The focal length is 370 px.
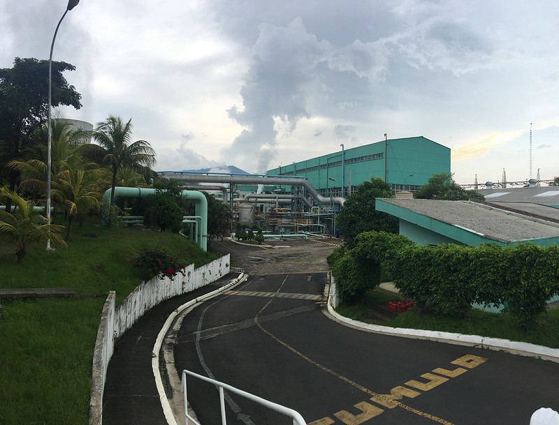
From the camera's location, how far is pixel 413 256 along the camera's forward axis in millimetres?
13070

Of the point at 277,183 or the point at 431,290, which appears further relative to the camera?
the point at 277,183

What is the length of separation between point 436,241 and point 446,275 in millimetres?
7046

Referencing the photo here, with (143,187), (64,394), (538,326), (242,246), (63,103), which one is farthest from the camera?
(242,246)

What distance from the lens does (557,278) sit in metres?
9.65

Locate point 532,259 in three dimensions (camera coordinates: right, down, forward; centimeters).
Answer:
(694, 129, 1005)

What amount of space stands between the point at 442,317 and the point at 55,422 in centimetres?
1143

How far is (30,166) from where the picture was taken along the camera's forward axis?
16.7m

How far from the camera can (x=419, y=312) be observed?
43.6 ft

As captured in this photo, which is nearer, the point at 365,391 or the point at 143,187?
the point at 365,391

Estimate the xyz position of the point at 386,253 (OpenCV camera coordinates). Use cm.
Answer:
(420, 161, 1433)

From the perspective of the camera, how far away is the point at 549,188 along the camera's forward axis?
49469 mm

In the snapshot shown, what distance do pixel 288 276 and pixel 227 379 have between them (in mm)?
21815

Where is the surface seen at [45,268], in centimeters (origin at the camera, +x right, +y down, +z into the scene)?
(-800, 191, 1253)

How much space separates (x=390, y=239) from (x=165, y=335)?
9491 mm

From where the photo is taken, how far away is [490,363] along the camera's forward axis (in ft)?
31.2

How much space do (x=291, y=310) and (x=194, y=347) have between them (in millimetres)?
7018

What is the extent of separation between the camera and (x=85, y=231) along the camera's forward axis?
67.8ft

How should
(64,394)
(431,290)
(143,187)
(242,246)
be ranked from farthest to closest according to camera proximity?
(242,246) → (143,187) → (431,290) → (64,394)

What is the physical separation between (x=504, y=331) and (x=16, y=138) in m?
23.9

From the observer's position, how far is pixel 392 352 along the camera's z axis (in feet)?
36.1

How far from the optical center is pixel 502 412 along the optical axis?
7098mm

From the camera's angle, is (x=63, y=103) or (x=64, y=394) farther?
(x=63, y=103)
